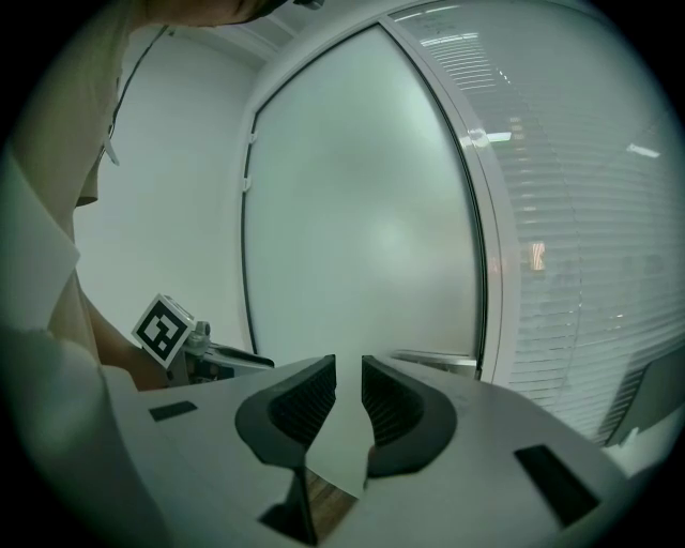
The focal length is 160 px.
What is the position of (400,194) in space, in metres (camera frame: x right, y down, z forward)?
(0.116, -0.174, 0.314)

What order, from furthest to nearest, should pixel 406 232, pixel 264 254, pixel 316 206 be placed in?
pixel 264 254 → pixel 316 206 → pixel 406 232

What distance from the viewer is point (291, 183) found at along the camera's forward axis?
20.01 inches

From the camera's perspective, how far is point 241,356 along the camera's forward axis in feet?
0.73

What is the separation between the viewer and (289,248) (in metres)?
0.52

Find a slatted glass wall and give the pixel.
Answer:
[578,214]

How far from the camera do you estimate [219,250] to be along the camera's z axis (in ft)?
2.10

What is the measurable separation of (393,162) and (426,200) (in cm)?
12.3

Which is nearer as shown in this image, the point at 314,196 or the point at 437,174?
the point at 437,174

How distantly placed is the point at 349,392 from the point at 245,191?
990 millimetres

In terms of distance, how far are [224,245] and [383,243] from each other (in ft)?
2.39

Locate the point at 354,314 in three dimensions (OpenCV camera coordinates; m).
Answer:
(0.022, 0.096, 0.398)

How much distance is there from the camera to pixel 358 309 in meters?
0.39

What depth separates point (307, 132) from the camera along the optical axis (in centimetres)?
46.0

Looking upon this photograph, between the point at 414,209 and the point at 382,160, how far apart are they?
0.15m

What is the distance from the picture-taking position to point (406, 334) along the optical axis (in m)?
0.33

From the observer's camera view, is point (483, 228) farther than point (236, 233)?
No

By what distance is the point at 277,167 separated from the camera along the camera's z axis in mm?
560
